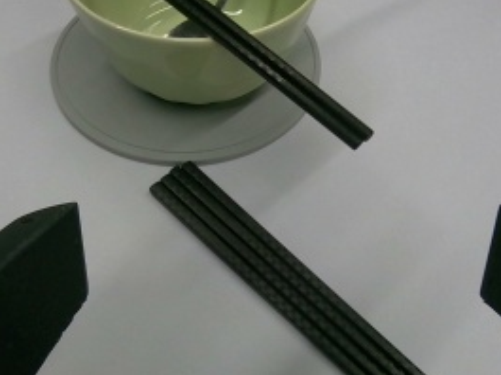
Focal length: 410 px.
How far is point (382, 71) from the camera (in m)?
0.254
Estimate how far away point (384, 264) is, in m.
0.189
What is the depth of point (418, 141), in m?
0.227
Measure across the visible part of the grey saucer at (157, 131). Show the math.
Real size ≈ 13.2 cm
Edges: (51, 71), (266, 144)
Size in the image = √((266 − 51)² + (144 − 71)²) = 227 px
